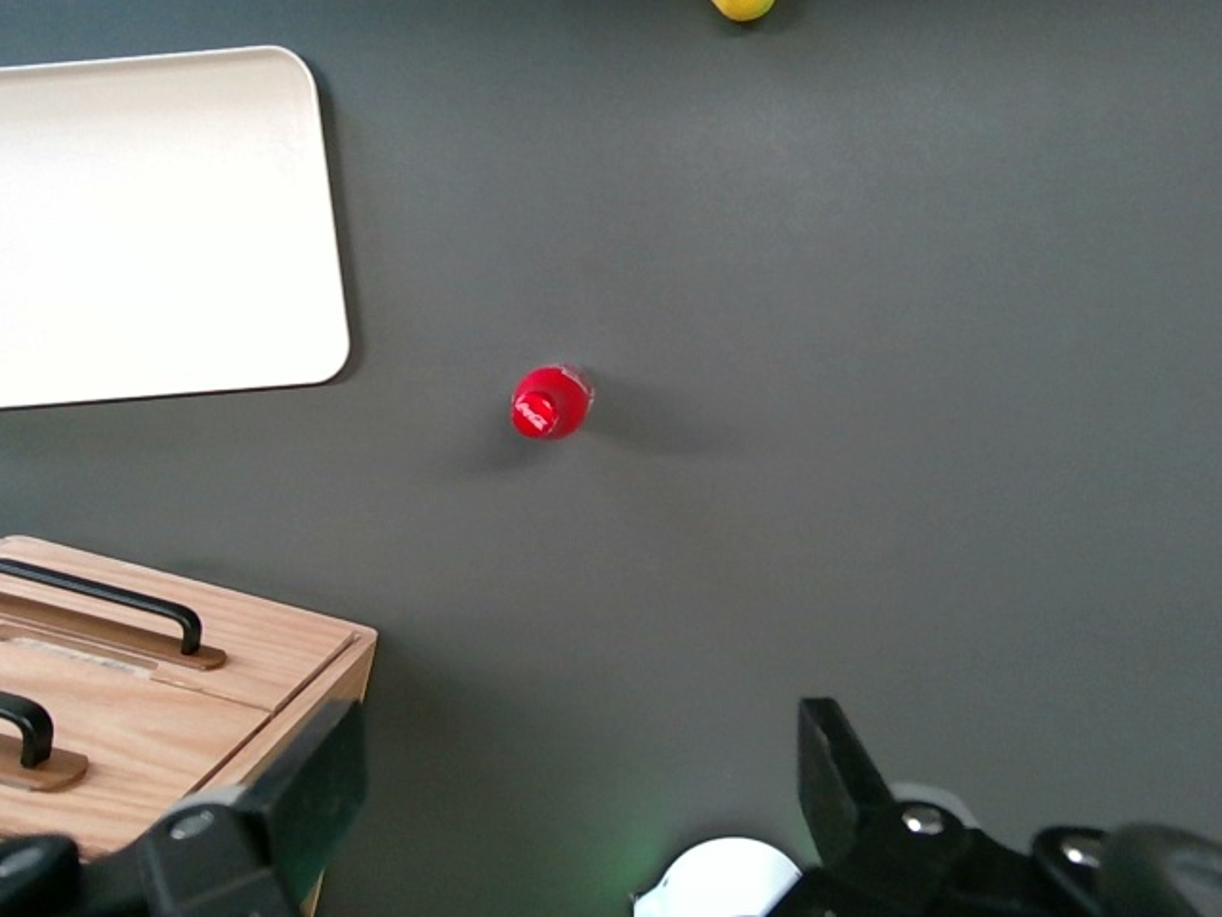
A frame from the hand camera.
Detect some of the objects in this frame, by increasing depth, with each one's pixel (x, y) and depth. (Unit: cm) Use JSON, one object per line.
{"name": "wooden box", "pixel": [153, 725], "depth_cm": 41.6}
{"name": "red bottle", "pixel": [548, 402], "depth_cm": 50.0}
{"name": "white tray", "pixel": [167, 226], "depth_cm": 59.4}

